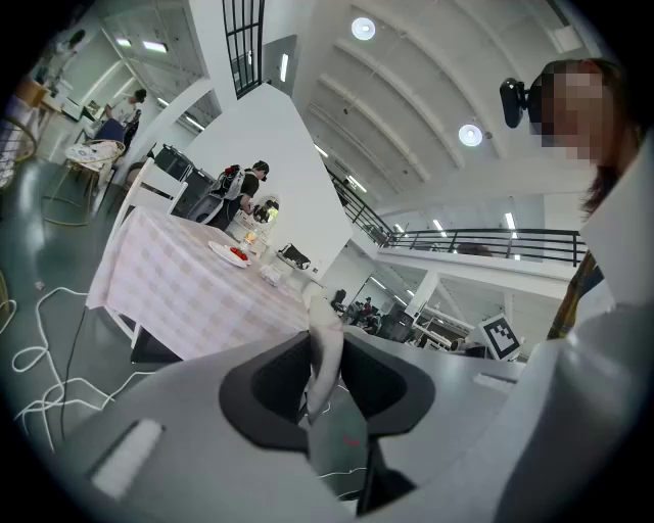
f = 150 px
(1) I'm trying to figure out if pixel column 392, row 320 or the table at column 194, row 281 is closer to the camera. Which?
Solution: table at column 194, row 281
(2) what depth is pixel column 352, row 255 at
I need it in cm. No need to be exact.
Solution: 604
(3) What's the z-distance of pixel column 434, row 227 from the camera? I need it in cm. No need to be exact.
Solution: 481
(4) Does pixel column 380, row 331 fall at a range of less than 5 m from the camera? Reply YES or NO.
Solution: YES.
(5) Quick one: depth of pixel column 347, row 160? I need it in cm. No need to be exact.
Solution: 580
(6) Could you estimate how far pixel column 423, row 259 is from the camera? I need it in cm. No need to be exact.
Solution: 354
